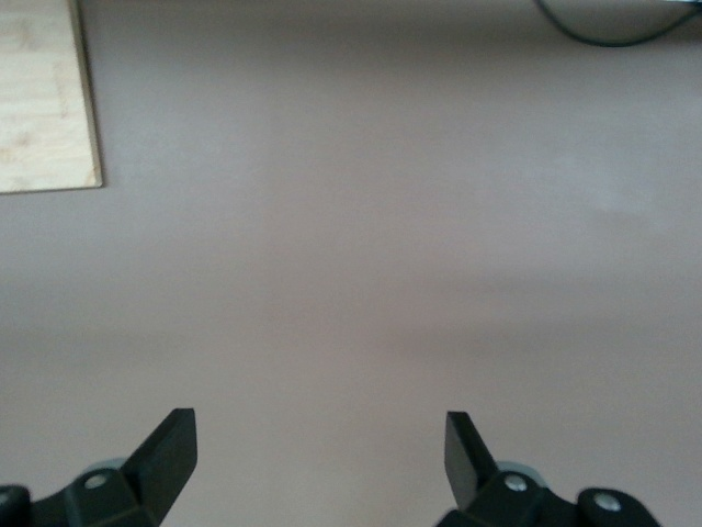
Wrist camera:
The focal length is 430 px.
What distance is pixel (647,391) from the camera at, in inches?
approx. 25.7 in

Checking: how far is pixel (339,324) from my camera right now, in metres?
approx. 0.617 m

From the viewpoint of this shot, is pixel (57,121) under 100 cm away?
yes

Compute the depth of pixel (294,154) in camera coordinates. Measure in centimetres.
approx. 57.9 cm

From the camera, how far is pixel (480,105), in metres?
approx. 0.579 m

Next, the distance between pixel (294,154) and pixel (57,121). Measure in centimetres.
approx. 31.3 cm

